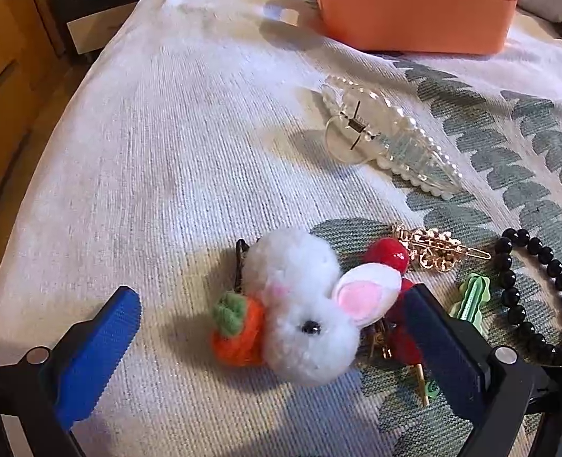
| closer to viewer the spot at x=39, y=20 vs the spot at x=80, y=118 | spot at x=80, y=118 |
| farthest of the spot at x=230, y=331 and the spot at x=185, y=238 | spot at x=185, y=238 |
| more distant of the spot at x=387, y=50 / the spot at x=53, y=58 | spot at x=53, y=58 |
| the spot at x=154, y=365 z distance from camera (centimeters) | 11.2 |
| the spot at x=230, y=331 / the spot at x=154, y=365 distance (centimeters) | 4.4 |
